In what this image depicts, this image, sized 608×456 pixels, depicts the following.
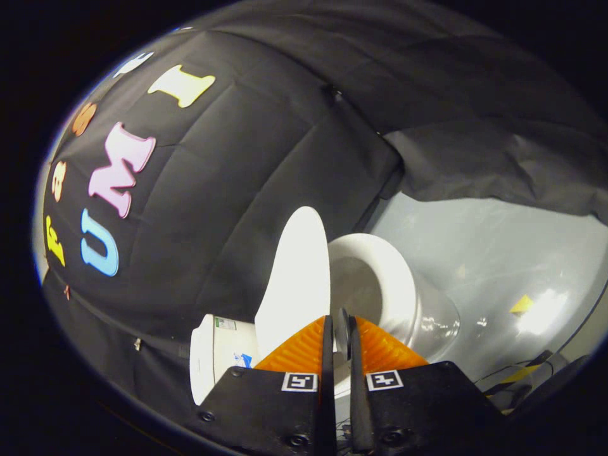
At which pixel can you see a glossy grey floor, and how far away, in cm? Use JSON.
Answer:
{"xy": [498, 254], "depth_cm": 40.1}

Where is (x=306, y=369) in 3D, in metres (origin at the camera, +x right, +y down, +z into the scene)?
(-0.002, 0.072, 0.072)

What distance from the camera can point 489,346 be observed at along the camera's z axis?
0.278 metres

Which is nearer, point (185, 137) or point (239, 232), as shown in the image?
point (185, 137)

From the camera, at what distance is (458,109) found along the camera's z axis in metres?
0.376

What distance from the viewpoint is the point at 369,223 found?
89.9 centimetres

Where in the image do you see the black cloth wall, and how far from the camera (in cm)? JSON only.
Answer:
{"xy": [256, 158], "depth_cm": 63.7}

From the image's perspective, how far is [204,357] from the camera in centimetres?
35.8

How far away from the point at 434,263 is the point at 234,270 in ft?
2.433

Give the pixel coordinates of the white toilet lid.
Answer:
(296, 278)

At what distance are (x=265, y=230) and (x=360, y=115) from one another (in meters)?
0.619

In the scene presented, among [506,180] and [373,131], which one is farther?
[373,131]

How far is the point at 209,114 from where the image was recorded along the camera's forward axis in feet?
1.745

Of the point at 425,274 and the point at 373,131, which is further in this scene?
the point at 373,131

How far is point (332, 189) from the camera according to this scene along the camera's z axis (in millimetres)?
748

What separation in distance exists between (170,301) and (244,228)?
572 millimetres

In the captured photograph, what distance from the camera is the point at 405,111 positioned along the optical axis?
1.762 feet

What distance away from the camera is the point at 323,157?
2.267ft

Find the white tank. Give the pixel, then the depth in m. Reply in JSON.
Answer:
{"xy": [216, 358], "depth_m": 0.348}

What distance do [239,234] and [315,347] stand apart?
2.237 ft

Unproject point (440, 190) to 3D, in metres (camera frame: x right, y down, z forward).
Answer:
(0.537, -0.180, 0.689)
